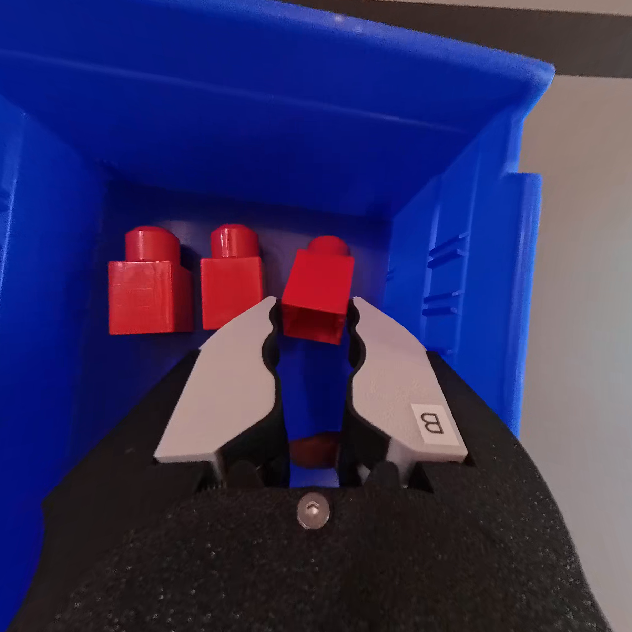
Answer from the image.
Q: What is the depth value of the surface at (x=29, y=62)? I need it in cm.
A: 10.3 cm
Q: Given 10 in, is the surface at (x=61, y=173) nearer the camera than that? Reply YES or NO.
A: YES
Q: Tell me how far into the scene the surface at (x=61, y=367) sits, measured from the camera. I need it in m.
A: 0.156 m
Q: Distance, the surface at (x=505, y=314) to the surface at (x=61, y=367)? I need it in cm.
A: 21.5 cm
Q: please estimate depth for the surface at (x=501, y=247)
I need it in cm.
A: 9.2 cm
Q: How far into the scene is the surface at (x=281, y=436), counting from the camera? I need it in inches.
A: 3.1 in
